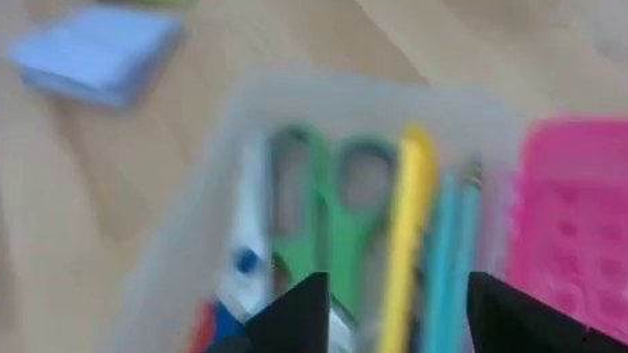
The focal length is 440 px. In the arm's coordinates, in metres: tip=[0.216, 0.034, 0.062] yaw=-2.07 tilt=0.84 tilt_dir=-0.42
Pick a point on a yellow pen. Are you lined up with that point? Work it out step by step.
Yellow pen: pixel (397, 277)
Spot straight below the gripper: (398, 341)
Offset right in the image ≈ 0.000 m
Offset up in the image ≈ 0.025 m
Image right, in the arm's axes = (cos(yaw), sin(yaw)) = (cos(-2.07), sin(-2.07)) = (-0.479, -0.878)
Image up, in the arm's axes = (-sin(yaw), cos(yaw)) = (0.878, -0.479)
Move = offset right * image right + offset up * image up = 0.000 * (-0.479, -0.878) + 0.025 * (0.878, -0.479) = (0.022, -0.012) m
Goal = tip + move = (0.216, 0.034) + (0.022, -0.012) = (0.238, 0.022) m
Length of the move = sqrt(0.022^2 + (-0.012)^2) = 0.025 m
Lined up (within 0.02 m)? 0.025 >= 0.02, so no
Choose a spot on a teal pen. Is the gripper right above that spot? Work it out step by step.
Teal pen: pixel (445, 292)
Spot straight below the gripper: (398, 341)
Offset right in the image ≈ 0.019 m
Offset up in the image ≈ 0.018 m
Image right, in the arm's axes = (cos(yaw), sin(yaw)) = (cos(-2.07), sin(-2.07)) = (-0.479, -0.878)
Image up, in the arm's axes = (-sin(yaw), cos(yaw)) = (0.878, -0.479)
Move = offset right * image right + offset up * image up = 0.019 * (-0.479, -0.878) + 0.018 * (0.878, -0.479) = (0.007, -0.025) m
Goal = tip + move = (0.216, 0.034) + (0.007, -0.025) = (0.223, 0.009) m
Length of the move = sqrt(0.007^2 + (-0.025)^2) = 0.026 m
Lined up (within 0.02 m)? 0.026 >= 0.02, so no
